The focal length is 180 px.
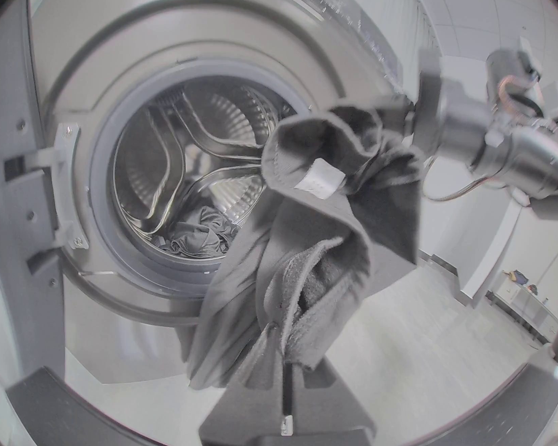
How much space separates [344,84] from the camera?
0.22m

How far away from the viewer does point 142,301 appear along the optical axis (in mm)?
201

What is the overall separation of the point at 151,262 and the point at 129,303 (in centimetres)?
7.0

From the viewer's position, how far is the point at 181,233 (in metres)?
0.40

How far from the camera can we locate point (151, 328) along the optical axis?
0.22m

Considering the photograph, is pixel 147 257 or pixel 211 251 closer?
pixel 147 257

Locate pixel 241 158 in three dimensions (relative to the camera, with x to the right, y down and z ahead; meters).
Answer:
(-0.109, -0.188, 0.494)

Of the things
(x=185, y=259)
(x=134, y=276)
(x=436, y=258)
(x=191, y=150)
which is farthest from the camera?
(x=436, y=258)

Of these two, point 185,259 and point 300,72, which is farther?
point 185,259

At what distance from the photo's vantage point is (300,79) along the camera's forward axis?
0.19m

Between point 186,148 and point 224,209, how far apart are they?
225mm

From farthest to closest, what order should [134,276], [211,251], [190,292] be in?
[211,251], [190,292], [134,276]

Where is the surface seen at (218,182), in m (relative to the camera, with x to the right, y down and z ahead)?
(-0.174, -0.118, 0.488)

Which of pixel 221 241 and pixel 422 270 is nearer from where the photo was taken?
pixel 221 241

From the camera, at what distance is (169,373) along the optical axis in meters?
0.29

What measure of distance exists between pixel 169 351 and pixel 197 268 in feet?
0.60

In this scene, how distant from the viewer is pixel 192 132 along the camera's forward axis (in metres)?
0.38

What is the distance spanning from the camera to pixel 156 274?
20.6cm

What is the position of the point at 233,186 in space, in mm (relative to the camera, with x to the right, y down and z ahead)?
(-140, -115, 534)

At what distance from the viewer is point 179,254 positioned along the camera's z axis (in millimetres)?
316

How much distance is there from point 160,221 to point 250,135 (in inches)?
14.13

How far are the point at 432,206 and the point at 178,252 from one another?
2518 millimetres

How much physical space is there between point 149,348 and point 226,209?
0.44m
